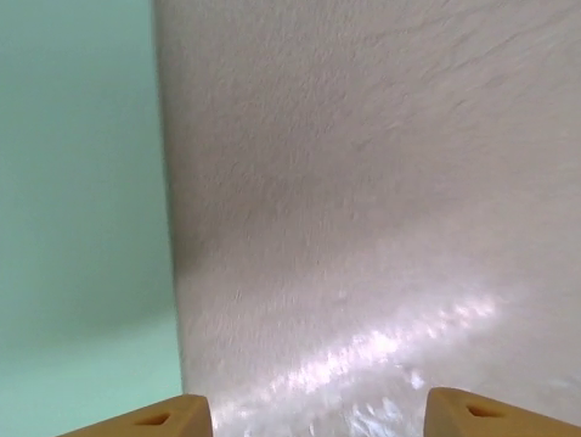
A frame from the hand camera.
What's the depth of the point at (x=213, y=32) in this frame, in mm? Estimated at 116 millimeters.
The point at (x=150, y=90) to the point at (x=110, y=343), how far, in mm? Close to 66 millimeters.
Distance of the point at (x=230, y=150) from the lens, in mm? Roughly 121 millimeters from the viewpoint.
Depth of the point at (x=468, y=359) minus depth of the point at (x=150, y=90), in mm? About 25 millimeters further away.
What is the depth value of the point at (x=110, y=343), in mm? Roughly 127 millimeters.
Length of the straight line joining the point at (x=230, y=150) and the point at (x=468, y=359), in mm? 95 millimeters or so.
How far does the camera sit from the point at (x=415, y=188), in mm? 129 millimeters.
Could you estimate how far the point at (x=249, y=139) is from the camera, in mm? The point at (x=249, y=139) sits about 121 millimeters away.
